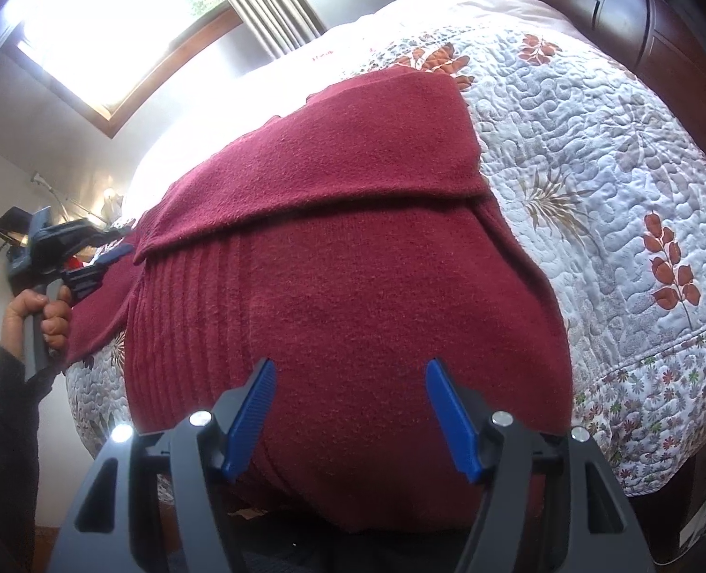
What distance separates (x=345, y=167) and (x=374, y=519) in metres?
0.284

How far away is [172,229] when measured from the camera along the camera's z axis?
0.857ft

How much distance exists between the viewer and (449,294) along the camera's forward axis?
0.184m

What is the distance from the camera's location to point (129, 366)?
25.5 cm

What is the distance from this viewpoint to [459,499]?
14.9cm

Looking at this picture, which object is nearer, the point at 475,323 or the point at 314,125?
the point at 475,323

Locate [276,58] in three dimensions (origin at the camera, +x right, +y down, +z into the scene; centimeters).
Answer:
(-47.1, -141.8, 130.3)

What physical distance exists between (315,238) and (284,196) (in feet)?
0.152

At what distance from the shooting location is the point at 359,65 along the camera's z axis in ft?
1.199

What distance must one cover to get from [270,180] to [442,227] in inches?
5.92

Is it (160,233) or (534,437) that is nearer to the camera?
(534,437)

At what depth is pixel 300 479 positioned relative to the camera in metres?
0.171

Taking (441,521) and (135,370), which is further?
(135,370)

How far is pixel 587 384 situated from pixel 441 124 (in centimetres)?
27.8

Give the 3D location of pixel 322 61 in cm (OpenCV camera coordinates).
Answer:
(-9.8, -73.2, 71.3)

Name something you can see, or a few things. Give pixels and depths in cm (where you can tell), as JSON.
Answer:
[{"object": "quilted bed", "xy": [584, 140]}, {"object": "red sweater", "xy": [350, 275], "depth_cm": 19.7}]

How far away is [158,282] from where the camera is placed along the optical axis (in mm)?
262

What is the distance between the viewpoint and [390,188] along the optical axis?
0.205 m
